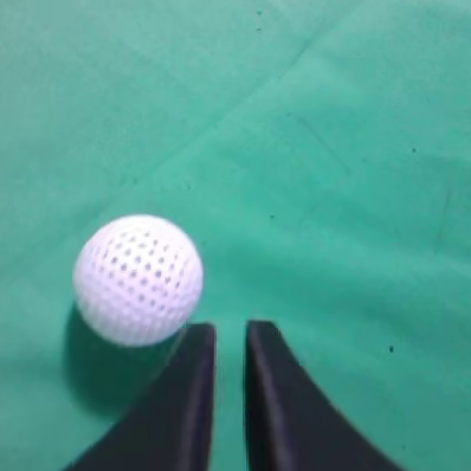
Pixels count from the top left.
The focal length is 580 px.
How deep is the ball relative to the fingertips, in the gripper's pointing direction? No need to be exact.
0.04 meters.
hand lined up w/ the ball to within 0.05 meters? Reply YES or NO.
YES.
